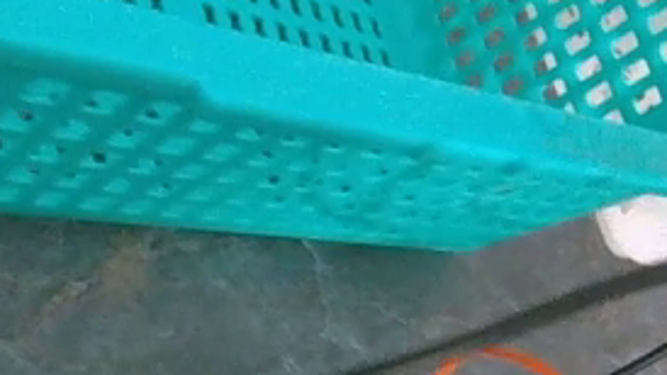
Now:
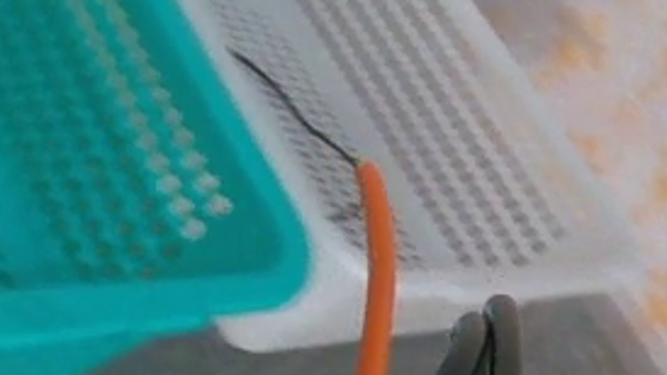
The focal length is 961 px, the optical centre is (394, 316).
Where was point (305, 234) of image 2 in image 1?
out of view
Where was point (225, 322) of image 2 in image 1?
[615, 223]
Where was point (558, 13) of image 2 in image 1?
out of view
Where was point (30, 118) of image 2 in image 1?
out of view
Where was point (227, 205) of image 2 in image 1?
out of view
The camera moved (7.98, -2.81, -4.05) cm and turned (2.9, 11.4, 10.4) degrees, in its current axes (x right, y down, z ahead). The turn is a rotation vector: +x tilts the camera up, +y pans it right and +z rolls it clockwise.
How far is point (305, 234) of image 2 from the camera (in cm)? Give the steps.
In image 1: out of view, so can't triangulate
Depth by eye ≈ 33.6 cm
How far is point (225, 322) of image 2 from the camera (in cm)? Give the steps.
In image 1: (615, 223)
Lens distortion: small
Without the rotation = (615, 223) rotated by (-2.9, -11.4, -10.4) degrees = (405, 253)
Disparity in x = 405 - 225 = 180 px
Pixels from centre = 405 - 394 = 11 px
Depth = (focal length * move right - pixels from centre * move ahead) / disparity = (961 * 7.98 - 11 * (-4.05)) / 180 = (7668.78 - (-44.55)) / 180 = 7713.33 / 180 = 42.9 cm
